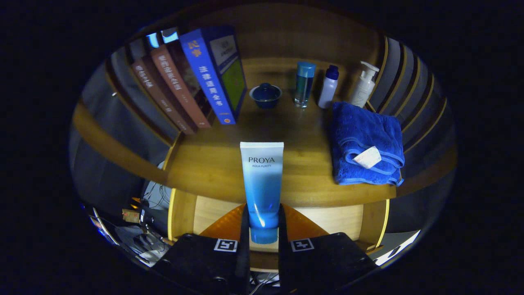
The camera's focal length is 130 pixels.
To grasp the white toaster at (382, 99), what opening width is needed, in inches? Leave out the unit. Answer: No white toaster in view
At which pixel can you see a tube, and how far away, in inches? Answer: (262, 180), 4.2 inches
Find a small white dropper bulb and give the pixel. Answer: No small white dropper bulb in this image
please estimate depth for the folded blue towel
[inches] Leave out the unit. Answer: 7.3
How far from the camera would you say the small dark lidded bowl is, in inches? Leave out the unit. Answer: 11.1
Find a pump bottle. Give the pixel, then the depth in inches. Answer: (363, 84), 7.9 inches
